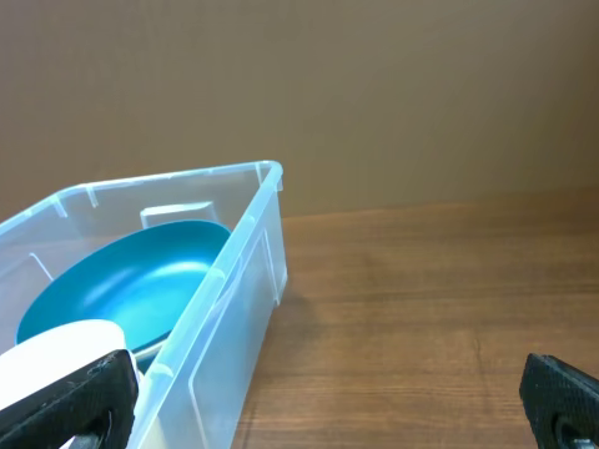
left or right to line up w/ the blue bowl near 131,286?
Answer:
left
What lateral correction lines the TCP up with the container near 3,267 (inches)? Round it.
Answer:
left: 13
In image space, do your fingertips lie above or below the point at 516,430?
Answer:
above
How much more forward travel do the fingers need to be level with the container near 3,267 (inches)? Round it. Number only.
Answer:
10
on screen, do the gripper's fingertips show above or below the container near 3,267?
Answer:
below
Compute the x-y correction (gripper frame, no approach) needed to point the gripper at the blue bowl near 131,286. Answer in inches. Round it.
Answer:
left: 9 and down: 7
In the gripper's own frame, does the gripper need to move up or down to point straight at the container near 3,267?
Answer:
down
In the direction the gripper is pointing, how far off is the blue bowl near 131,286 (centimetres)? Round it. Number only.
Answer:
30
